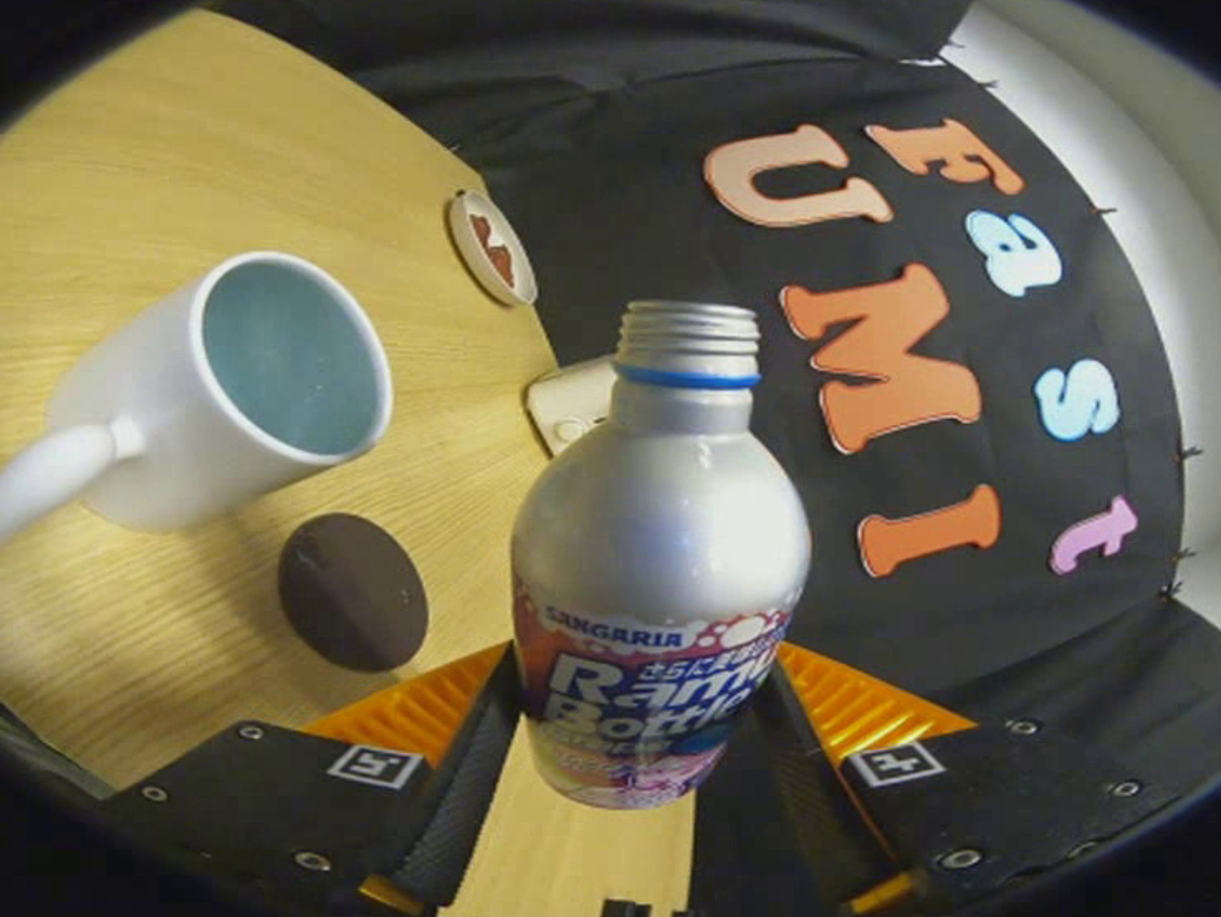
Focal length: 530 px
In terms of depth, which comes first from the camera: the dark round coaster near 353,591 or the white cup near 210,398? white cup
Compute the depth of the silver bottle near 659,537 in camera coordinates. (Unit: cm) A rough figure will do. 10
Do you know how wide the silver bottle near 659,537 is? (Unit: cm) A rough figure will do. 6
